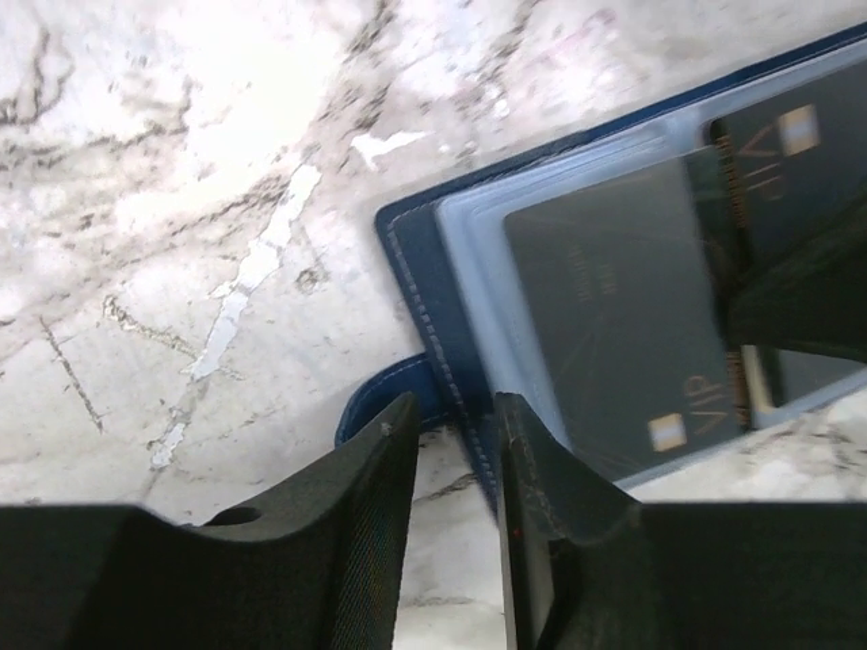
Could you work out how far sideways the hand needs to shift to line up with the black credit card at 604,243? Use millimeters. right by 38
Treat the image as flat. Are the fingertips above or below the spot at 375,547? above
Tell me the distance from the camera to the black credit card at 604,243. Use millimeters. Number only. 151
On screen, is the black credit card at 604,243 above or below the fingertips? above
